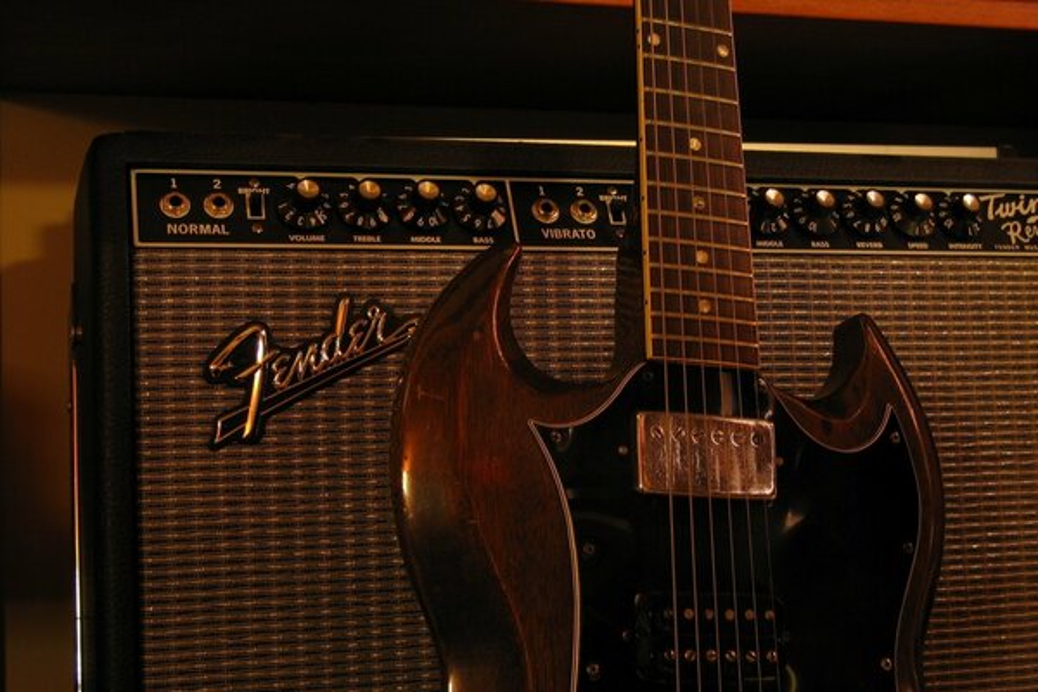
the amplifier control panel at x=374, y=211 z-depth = 116.1cm
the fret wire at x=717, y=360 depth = 108.2cm
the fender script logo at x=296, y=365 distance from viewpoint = 112.9cm
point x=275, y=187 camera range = 115.0cm
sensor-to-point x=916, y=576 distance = 109.3cm
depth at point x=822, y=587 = 108.2cm
